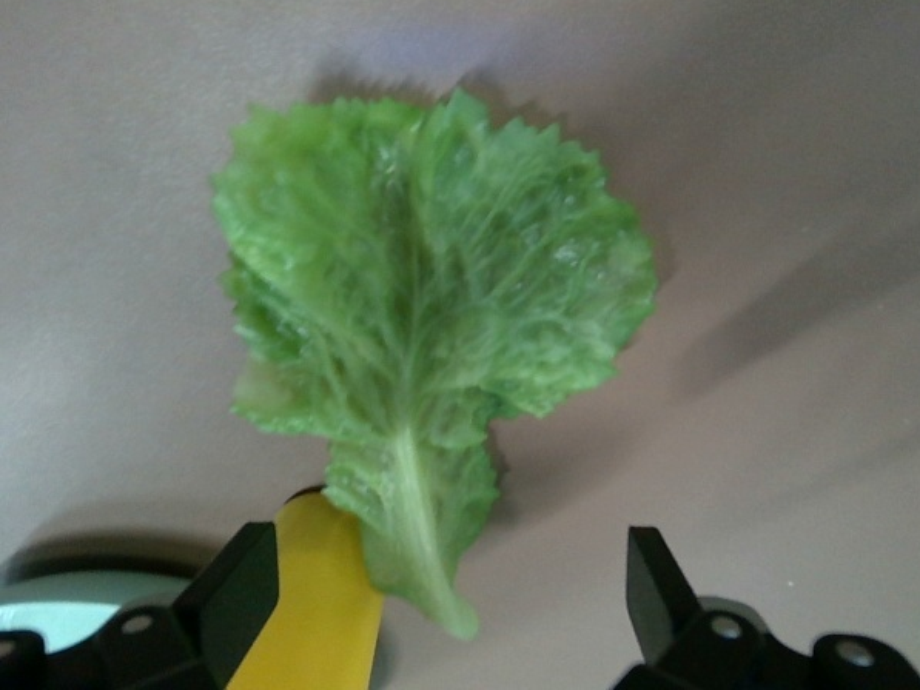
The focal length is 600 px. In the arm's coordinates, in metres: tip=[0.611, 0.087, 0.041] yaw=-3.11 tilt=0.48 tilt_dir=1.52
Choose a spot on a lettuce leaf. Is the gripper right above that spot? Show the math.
Lettuce leaf: at (424, 334)
Going straight down, the gripper lands at: (466, 453)
Offset right in the image ≈ -0.009 m
Offset up in the image ≈ 0.049 m
Image right, in the arm's axes = (cos(yaw), sin(yaw)) = (cos(-3.11), sin(-3.11)) = (-1.000, -0.032)
Image up, in the arm's axes = (-sin(yaw), cos(yaw)) = (0.032, -1.000)
Move = offset right · image right + offset up · image up = -0.009 · (-1.000, -0.032) + 0.049 · (0.032, -1.000) = (0.011, -0.049) m
New position = tip + move = (0.611, 0.087) + (0.011, -0.049) = (0.622, 0.038) m
Length of the move = √(0.011² + (-0.049)²) = 0.050 m
Lined up (within 0.02 m)? 0.050 ≥ 0.02, so no
